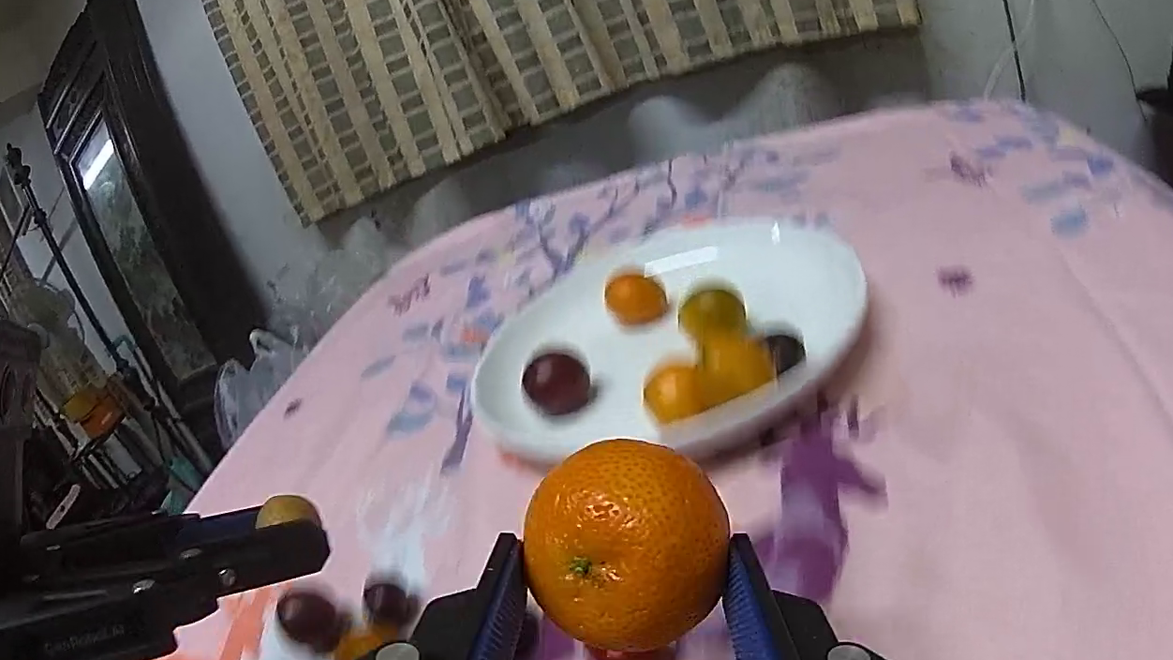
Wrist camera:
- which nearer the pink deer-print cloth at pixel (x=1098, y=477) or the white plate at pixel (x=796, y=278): the pink deer-print cloth
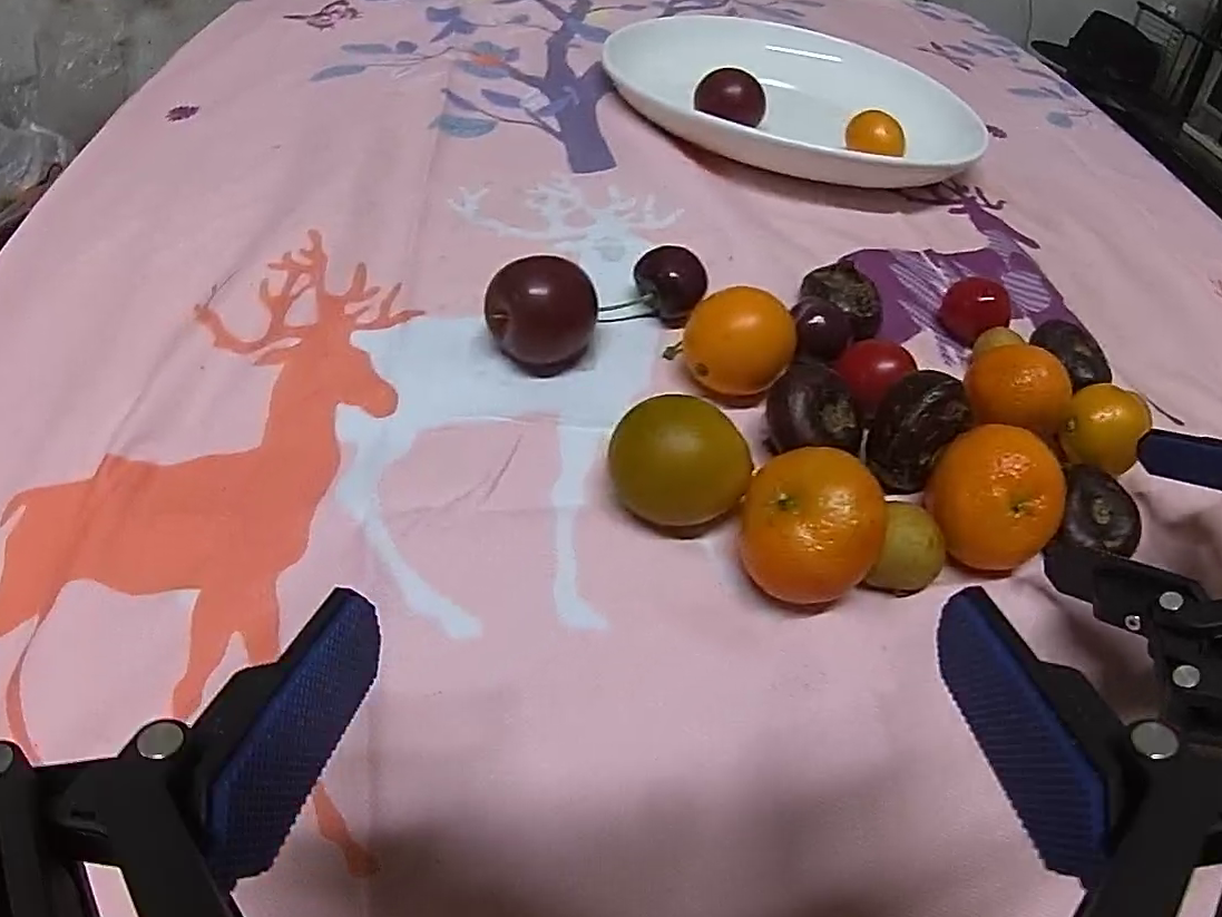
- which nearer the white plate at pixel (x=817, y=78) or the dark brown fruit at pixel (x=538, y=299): the dark brown fruit
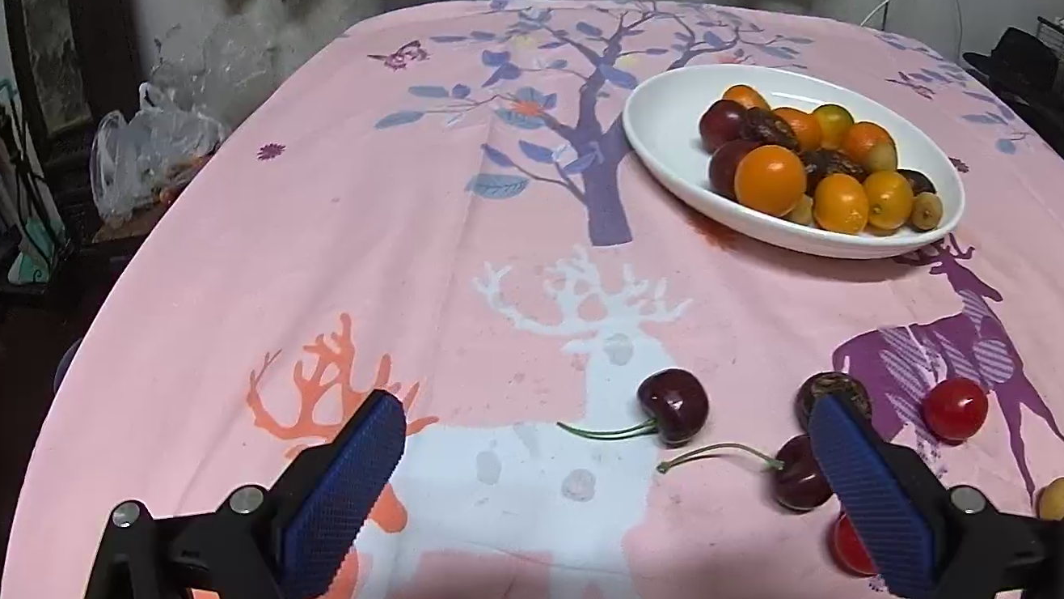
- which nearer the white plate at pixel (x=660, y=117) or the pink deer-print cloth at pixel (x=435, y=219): the pink deer-print cloth
